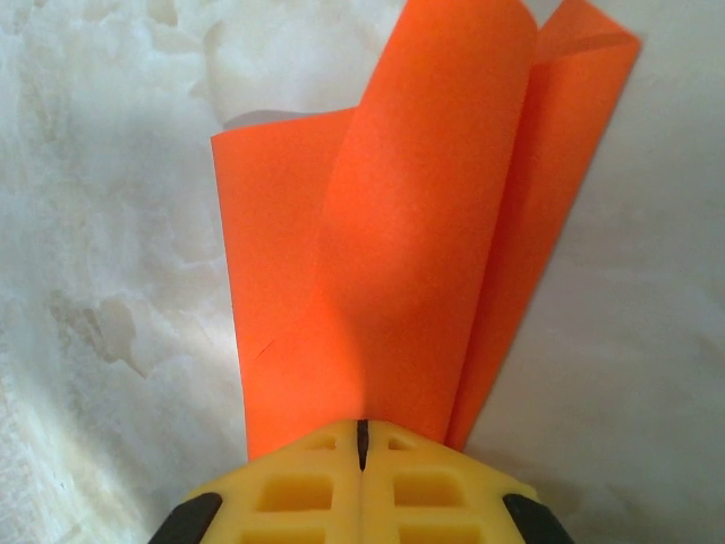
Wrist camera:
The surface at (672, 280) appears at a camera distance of 58 mm.
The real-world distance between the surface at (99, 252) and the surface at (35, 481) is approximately 191 mm.
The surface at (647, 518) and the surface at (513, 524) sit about 24 mm from each other.
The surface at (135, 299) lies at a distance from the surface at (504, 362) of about 124 mm.
